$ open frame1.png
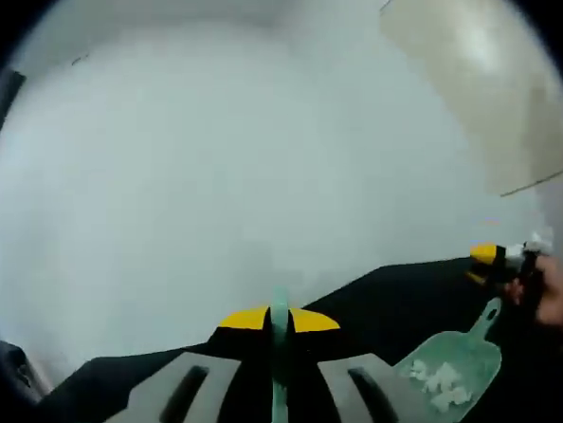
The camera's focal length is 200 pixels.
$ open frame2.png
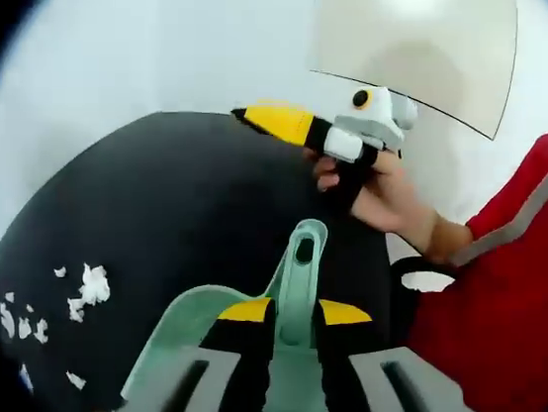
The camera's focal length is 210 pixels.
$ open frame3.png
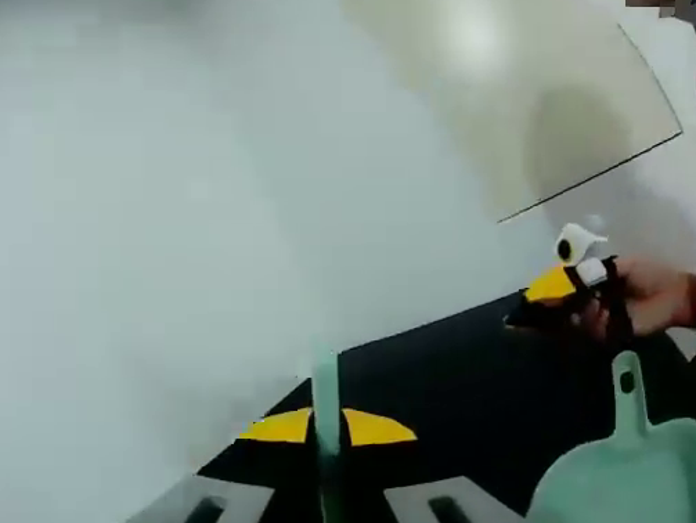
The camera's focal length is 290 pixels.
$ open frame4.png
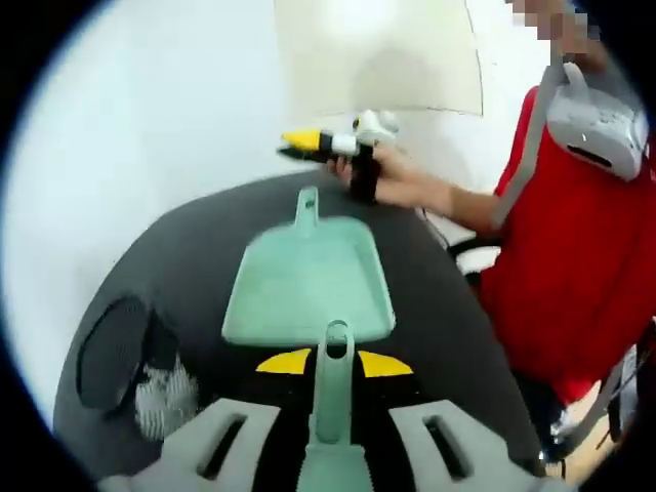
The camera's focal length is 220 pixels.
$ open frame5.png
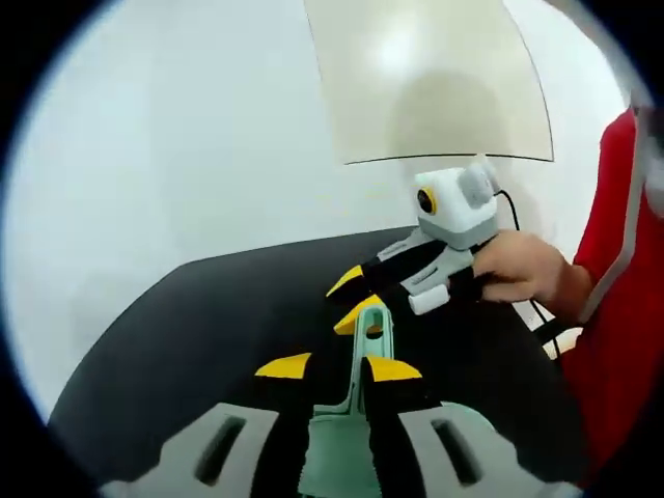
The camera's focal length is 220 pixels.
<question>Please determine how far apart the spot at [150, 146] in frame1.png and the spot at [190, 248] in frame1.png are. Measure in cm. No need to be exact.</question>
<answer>37 cm.</answer>
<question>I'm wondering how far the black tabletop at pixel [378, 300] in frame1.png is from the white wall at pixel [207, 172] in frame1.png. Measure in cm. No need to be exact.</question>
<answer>63 cm.</answer>
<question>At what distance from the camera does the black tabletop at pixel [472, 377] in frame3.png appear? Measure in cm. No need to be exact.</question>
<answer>35 cm.</answer>
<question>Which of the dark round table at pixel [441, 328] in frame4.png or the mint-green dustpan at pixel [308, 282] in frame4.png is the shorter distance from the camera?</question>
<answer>The dark round table.</answer>
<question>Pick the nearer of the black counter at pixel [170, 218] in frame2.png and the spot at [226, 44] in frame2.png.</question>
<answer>The black counter at pixel [170, 218] in frame2.png.</answer>
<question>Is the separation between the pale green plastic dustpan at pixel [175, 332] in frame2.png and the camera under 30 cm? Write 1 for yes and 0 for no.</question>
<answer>1</answer>
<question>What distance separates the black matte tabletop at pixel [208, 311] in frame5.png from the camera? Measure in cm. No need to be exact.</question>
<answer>27 cm.</answer>
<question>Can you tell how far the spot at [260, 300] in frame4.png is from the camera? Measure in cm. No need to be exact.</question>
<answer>19 cm.</answer>
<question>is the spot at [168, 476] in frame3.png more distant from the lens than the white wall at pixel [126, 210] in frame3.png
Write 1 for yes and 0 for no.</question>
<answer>0</answer>
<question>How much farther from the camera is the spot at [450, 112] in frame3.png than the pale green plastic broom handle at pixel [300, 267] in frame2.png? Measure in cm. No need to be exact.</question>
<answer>41 cm.</answer>
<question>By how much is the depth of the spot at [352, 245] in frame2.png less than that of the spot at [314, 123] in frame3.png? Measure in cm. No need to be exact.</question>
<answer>49 cm.</answer>
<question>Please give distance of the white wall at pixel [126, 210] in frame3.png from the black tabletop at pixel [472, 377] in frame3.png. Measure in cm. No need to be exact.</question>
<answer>69 cm.</answer>
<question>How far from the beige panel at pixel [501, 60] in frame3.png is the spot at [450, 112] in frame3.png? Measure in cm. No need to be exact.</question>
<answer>18 cm.</answer>
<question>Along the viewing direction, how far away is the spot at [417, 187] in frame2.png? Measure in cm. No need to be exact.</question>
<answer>52 cm.</answer>
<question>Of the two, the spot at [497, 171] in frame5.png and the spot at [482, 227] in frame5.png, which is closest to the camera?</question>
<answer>The spot at [482, 227] in frame5.png.</answer>
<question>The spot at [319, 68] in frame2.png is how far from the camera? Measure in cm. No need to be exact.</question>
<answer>42 cm.</answer>
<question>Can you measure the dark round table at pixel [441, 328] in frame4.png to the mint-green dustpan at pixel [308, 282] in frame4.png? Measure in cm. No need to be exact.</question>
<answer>12 cm.</answer>
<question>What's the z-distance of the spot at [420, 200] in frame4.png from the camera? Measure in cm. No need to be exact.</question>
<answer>31 cm.</answer>
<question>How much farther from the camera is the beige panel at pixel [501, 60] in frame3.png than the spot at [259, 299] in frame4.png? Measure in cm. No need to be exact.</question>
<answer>26 cm.</answer>
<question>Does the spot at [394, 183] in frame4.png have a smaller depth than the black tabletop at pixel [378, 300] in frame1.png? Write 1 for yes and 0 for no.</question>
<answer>1</answer>
